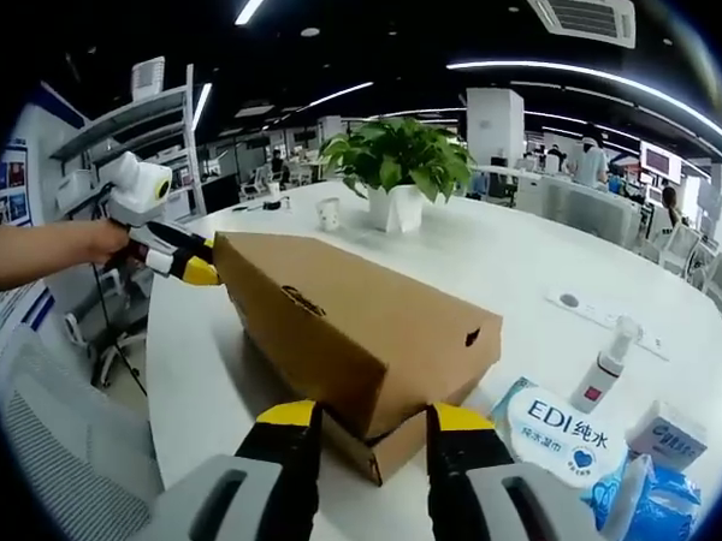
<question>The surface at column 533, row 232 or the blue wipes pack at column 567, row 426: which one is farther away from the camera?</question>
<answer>surface at column 533, row 232</answer>
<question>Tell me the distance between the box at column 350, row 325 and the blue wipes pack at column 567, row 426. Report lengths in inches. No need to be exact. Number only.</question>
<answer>7</answer>
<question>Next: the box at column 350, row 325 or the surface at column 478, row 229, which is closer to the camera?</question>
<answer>box at column 350, row 325</answer>
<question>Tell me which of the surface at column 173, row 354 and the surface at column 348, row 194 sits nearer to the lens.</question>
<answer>surface at column 173, row 354</answer>
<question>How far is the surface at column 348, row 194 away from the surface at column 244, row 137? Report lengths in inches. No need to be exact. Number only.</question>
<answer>245</answer>
